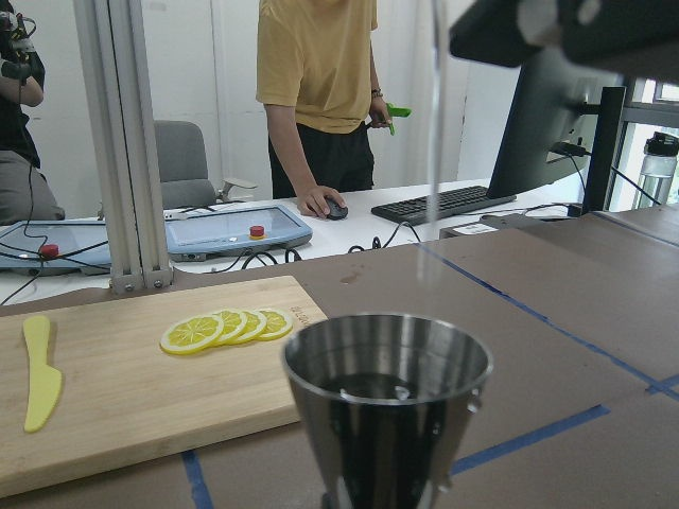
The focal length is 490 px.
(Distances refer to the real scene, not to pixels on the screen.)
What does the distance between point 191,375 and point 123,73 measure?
0.31 metres

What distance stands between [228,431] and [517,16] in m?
0.33

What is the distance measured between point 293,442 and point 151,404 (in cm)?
11.2

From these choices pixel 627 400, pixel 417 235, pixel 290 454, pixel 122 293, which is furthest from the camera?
pixel 417 235

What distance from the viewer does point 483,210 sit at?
4.341 ft

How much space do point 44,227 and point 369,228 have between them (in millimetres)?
699

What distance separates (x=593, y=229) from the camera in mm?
868

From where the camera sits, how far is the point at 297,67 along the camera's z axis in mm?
1349

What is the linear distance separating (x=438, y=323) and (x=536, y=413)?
1.052ft

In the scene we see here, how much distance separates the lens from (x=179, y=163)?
81.12 inches

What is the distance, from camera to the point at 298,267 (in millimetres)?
676

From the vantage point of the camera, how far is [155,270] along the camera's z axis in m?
0.58

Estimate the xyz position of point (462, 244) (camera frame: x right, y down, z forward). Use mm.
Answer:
(192, -20, 779)

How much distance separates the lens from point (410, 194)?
4.818 ft

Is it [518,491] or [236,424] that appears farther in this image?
[236,424]

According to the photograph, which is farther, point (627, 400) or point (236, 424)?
point (627, 400)

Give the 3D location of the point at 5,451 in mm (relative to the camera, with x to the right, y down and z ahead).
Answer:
(-223, 129, 326)

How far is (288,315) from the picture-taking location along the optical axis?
0.51m

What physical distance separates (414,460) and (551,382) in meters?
0.39

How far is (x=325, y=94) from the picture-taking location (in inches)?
59.44

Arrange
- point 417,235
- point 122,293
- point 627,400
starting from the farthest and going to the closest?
point 417,235 > point 122,293 > point 627,400

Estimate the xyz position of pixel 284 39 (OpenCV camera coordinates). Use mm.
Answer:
(-146, -575, 1302)
